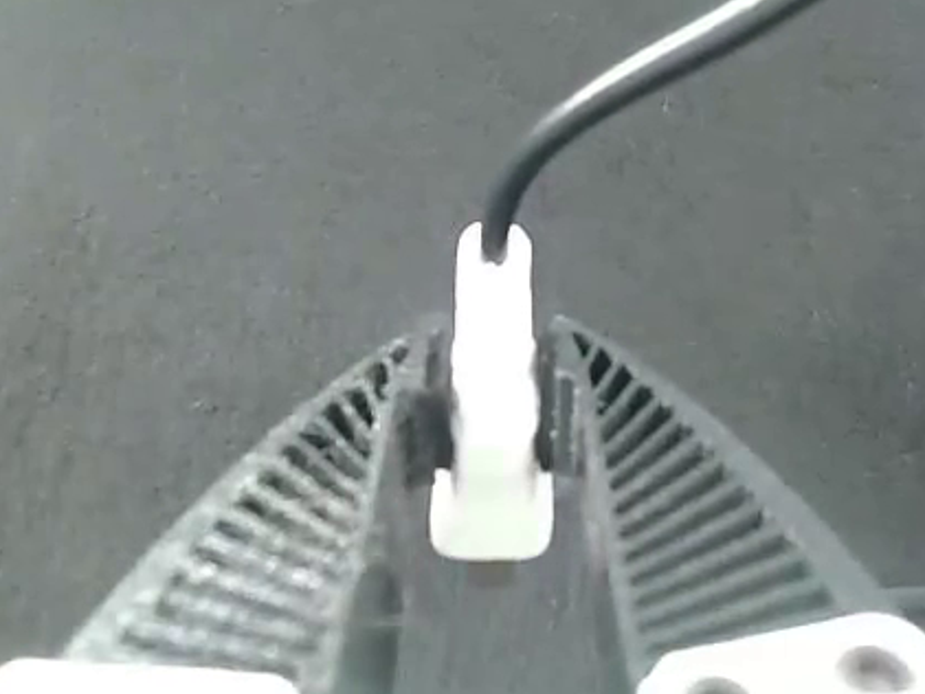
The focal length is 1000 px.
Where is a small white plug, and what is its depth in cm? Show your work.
Position in the image: (491, 438)
Edge pixels: (491, 262), (491, 561)
Size in the image = 561 - 262 = 299 px
Physical size ≈ 4.1 cm
Depth = focal length * physical size / size in the image = 1000 * 4.1 / 299 = 13.7 cm
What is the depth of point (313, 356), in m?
0.261
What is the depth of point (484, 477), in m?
0.128
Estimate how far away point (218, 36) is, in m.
0.338
